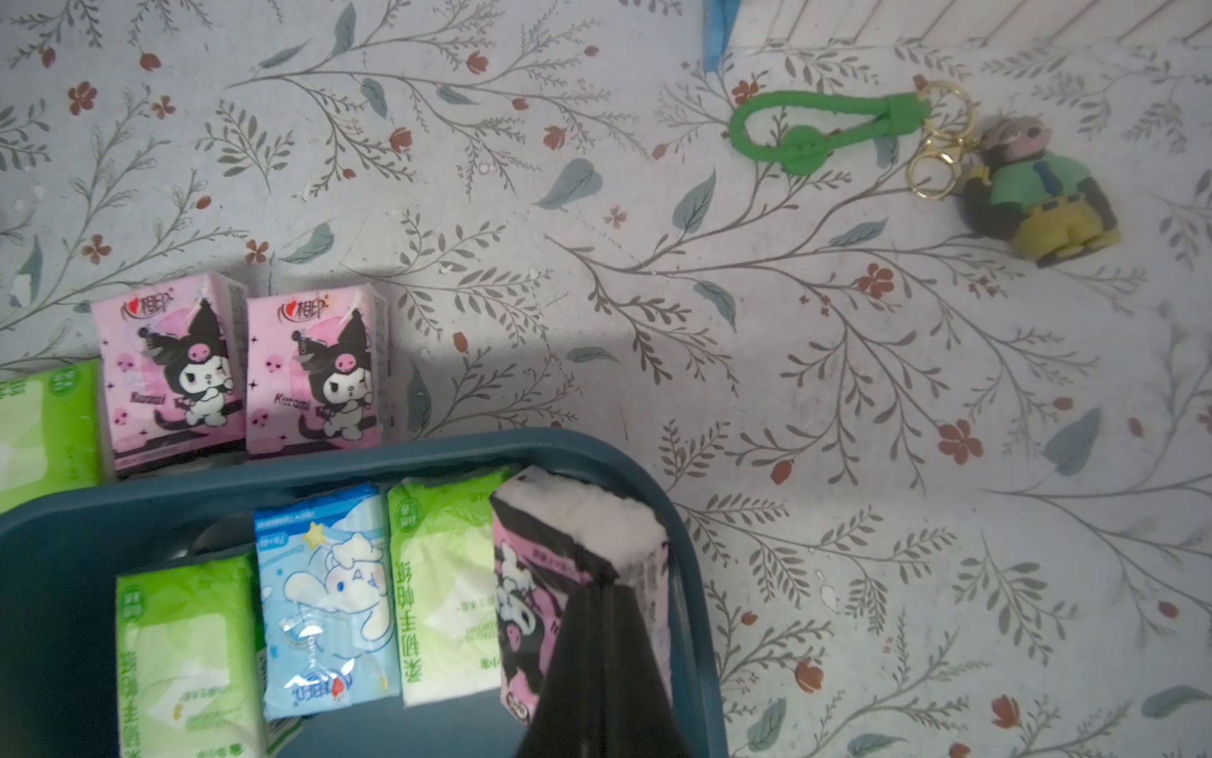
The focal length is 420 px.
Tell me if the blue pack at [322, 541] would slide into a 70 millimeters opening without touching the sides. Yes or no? Yes.
